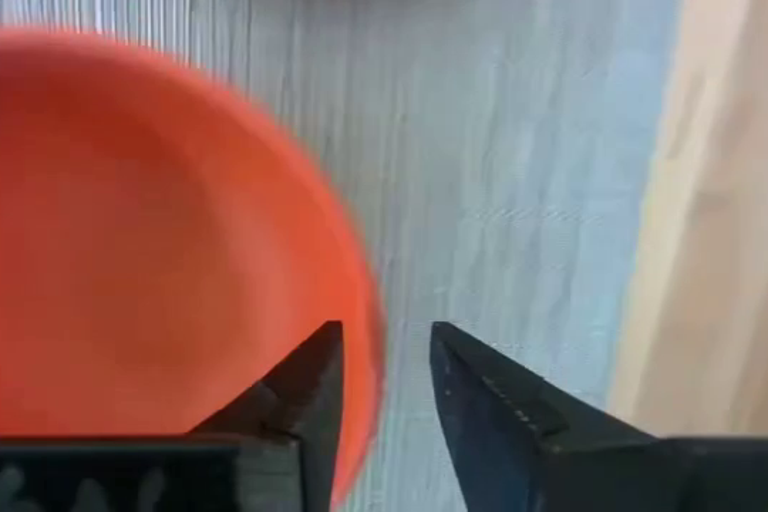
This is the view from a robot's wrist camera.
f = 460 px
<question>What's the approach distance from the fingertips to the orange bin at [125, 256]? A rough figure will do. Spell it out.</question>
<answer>Two inches.</answer>
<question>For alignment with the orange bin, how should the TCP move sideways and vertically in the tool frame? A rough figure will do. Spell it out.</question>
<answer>Three inches left and zero inches up.</answer>
